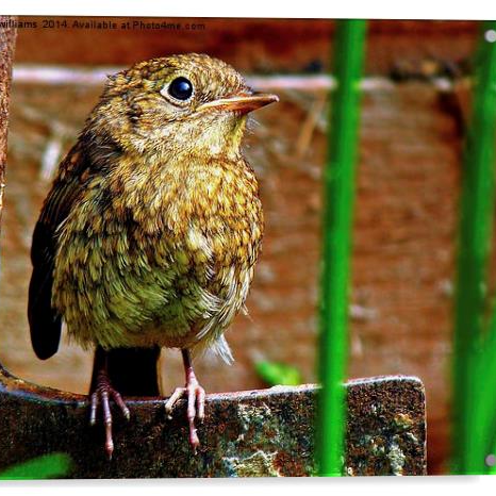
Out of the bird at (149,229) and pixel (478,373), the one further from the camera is the bird at (149,229).
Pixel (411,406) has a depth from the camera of 38 centimetres.
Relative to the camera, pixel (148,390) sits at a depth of 41 centimetres.
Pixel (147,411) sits 39 centimetres from the camera.
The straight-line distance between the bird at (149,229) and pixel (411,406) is 9 centimetres.
